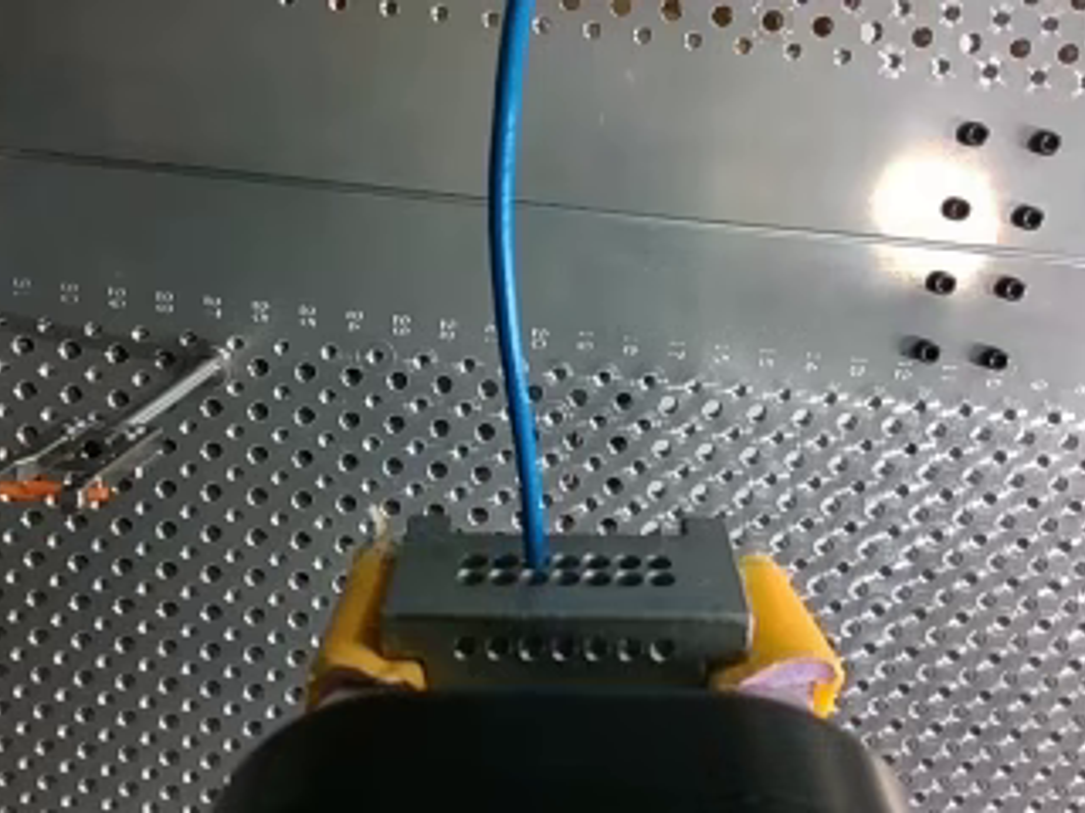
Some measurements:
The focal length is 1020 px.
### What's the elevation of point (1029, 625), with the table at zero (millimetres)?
It's 0 millimeters up.

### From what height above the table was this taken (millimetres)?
The camera is at 433 millimeters.

